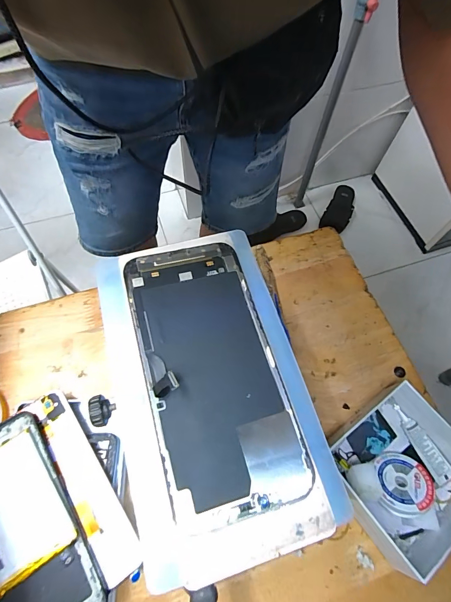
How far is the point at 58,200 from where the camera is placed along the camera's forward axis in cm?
129.7

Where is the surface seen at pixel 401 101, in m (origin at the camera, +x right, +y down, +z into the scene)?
(0.558, -0.628, 1.063)

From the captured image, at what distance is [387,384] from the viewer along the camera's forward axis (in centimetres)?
33.3

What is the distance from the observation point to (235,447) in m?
0.179

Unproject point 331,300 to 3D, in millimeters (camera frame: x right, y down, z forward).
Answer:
(117, -1, 371)

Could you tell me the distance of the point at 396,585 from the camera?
0.857 feet

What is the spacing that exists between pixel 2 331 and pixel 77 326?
0.243 ft

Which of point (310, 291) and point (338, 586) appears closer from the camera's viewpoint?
point (338, 586)

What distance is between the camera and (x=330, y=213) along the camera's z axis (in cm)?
129.7

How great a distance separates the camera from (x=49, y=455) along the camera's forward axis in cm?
27.6

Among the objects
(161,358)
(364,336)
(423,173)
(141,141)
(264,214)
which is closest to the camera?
(161,358)

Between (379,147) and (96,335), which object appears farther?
(379,147)

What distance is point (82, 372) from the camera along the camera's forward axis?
33.1 cm

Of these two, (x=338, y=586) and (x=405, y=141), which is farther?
(x=405, y=141)

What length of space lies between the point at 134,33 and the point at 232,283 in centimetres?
21.6

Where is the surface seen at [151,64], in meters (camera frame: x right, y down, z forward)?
(-0.069, -0.219, 0.312)

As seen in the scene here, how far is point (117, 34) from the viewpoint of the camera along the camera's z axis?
0.868ft

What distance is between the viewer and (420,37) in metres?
0.295

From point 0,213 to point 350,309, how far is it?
4.456ft

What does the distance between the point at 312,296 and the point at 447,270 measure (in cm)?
106.7

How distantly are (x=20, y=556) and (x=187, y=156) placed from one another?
3.278 feet

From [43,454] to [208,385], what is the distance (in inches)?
7.04

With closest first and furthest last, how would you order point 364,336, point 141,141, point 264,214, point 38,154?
1. point 364,336
2. point 141,141
3. point 264,214
4. point 38,154
